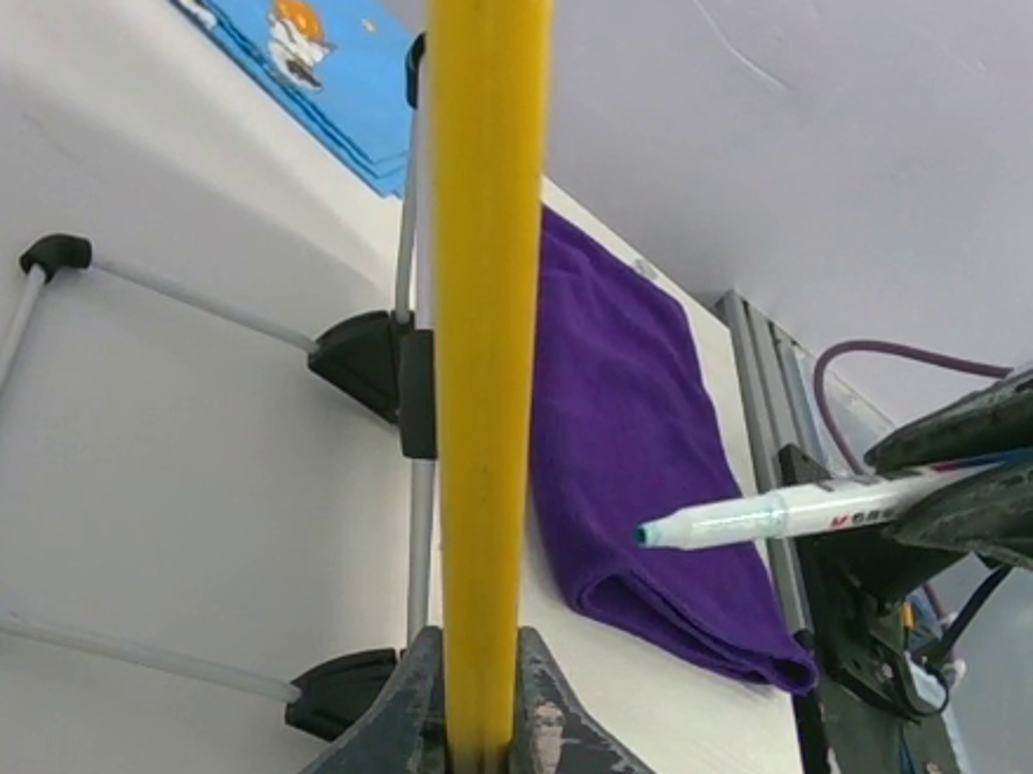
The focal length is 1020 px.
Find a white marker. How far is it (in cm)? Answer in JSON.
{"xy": [862, 499], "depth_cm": 19.8}
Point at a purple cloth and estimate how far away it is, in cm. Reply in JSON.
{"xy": [627, 457], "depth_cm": 47.6}
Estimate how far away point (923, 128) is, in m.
0.727
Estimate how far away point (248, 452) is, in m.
0.338
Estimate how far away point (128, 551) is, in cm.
28.2
